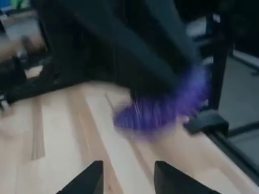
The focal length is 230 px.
The alignment correction needed for the keychain @ (165, 108) in the gripper's frame is 1 cm to the right and 3 cm up.
In this image, the depth of the keychain @ (165, 108) is roughly 9 cm.
